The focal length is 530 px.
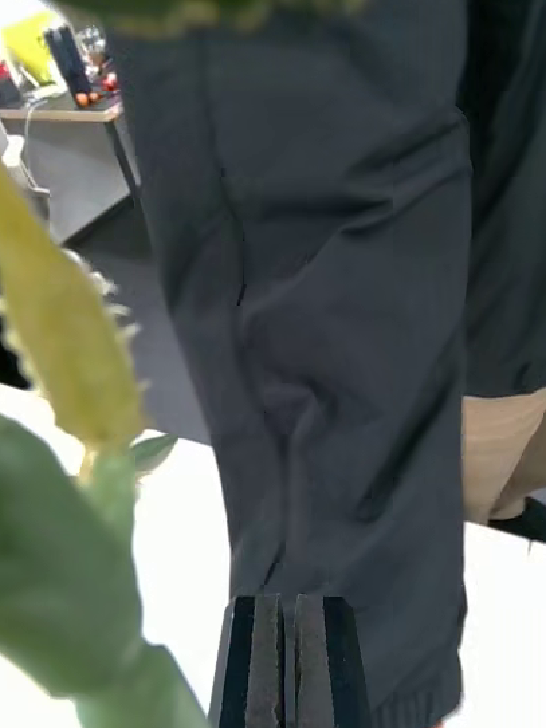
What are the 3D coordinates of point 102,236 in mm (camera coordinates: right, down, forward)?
(-825, -619, 2544)

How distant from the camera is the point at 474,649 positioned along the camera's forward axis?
392 millimetres

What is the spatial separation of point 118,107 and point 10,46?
0.701 metres

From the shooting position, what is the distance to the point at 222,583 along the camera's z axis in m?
0.463

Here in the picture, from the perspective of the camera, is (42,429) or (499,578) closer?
(499,578)

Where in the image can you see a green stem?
(57, 322)

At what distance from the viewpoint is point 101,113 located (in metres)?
1.622

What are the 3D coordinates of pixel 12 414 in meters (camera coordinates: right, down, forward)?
(-0.329, 0.064, 0.669)

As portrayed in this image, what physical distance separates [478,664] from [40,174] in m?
2.471

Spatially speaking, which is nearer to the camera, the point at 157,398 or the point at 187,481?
the point at 187,481

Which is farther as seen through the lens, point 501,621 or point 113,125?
point 113,125

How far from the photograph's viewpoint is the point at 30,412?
2.191 feet

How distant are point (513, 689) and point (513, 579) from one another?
79 mm

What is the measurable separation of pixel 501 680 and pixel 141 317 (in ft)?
5.973

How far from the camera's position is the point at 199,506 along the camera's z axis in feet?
1.716

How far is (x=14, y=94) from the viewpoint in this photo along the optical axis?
1.956 metres

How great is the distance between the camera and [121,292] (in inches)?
85.28

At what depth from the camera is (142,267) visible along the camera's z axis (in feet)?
7.459
